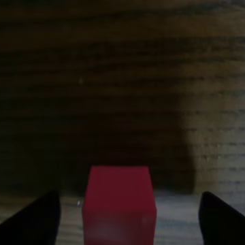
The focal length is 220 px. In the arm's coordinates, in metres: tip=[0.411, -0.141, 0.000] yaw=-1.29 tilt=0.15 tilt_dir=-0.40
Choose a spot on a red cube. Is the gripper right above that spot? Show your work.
Red cube: pixel (119, 197)
Going straight down, the gripper lands at: (126, 190)
Gap right in the picture ≈ -0.003 m
Gap up in the picture ≈ 0.015 m, ignoring height (the point only appears below the landing spot because of the viewpoint)
Picture right, in the arm's axes = (cos(yaw), sin(yaw)) = (cos(-1.29), sin(-1.29)) = (0.277, -0.961)
Picture up, in the arm's axes = (-sin(yaw), cos(yaw)) = (0.961, 0.277)
Move = gap right × picture right + gap up × picture up = -0.003 × (0.277, -0.961) + 0.015 × (0.961, 0.277) = (0.014, 0.007) m
Target = tip + move = (0.411, -0.141) + (0.014, 0.007) = (0.425, -0.134) m
Distance to move = √(0.014² + 0.007²) = 0.016 m
Lined up (within 0.02 m)? 0.016 < 0.02, so yes
